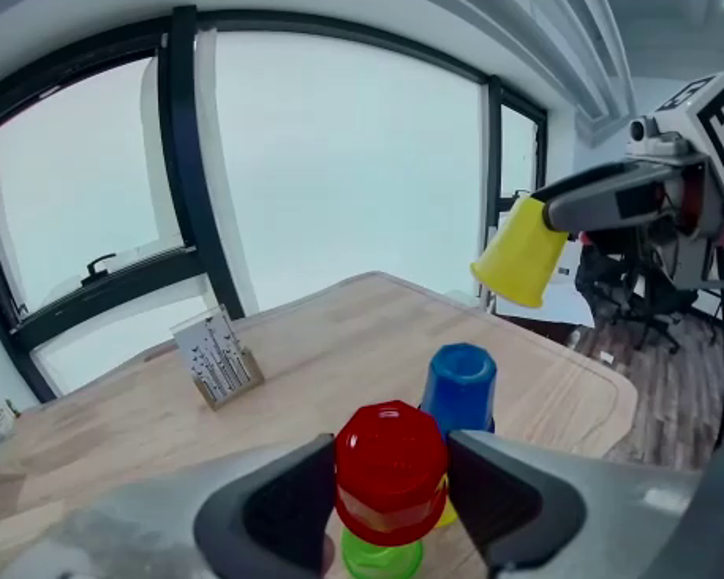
Relative to the camera, point 416,252 sits at a depth of 135.6 cm.
Relative to the camera, the red cup seen at 389,461 sits at a depth of 7.9 cm.
Relative to the camera, point 274,215 sits at a depth of 92.2 cm.
Relative to the camera, point 223,144 sits at a depth of 74.8 cm.
